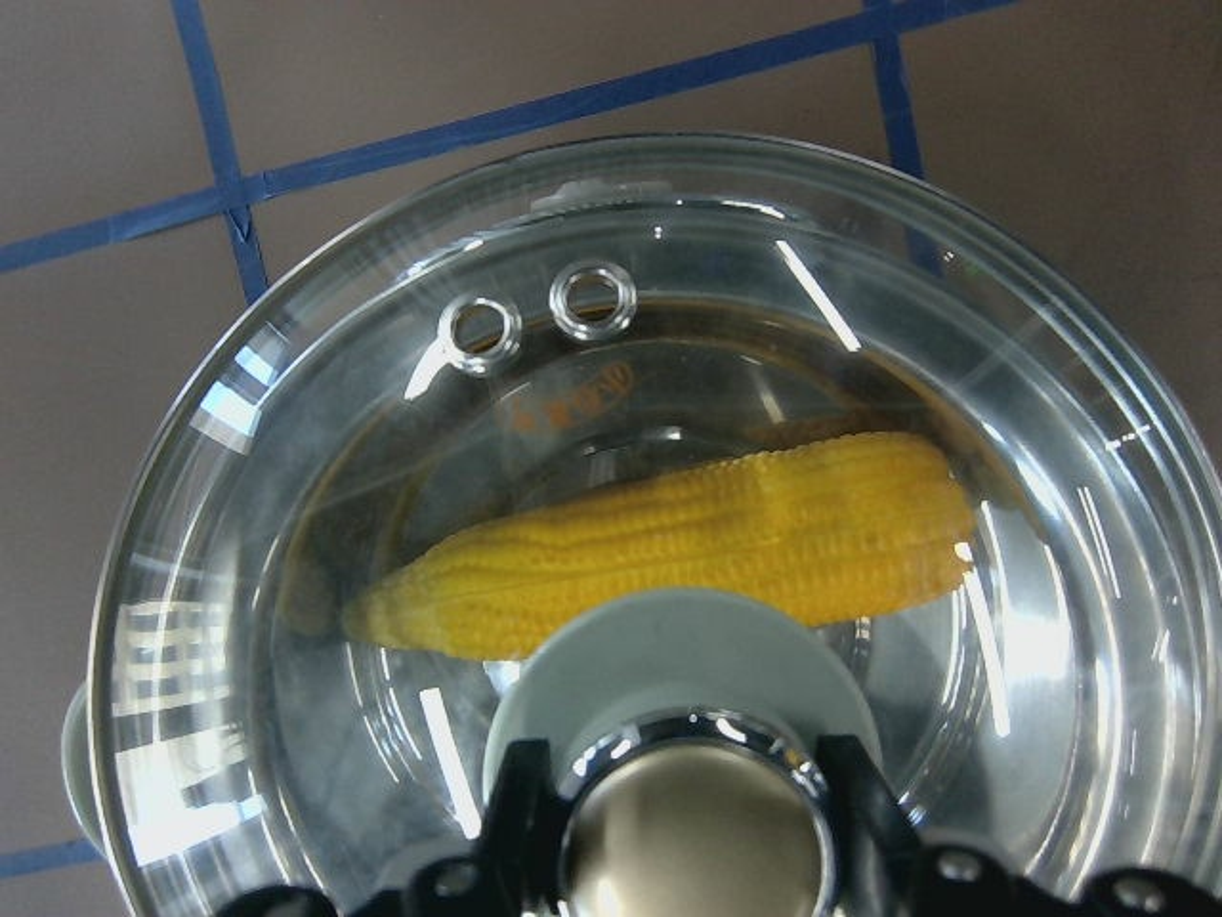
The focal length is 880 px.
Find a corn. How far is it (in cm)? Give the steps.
Position in the image: (837, 530)
Opposite edges: (346, 617), (966, 506)
Apparent size = √((966 − 346)² + (617 − 506)²) = 630 px
Real size ≈ 17.2 cm
Distance from the camera = focal length × real size ÷ apparent size = 880 × 17.2 ÷ 630 = 24.0 cm
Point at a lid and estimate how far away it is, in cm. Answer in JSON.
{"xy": [569, 319], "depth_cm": 22.5}
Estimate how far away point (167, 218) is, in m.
0.330
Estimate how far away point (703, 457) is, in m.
0.287
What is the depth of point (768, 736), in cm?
14.0
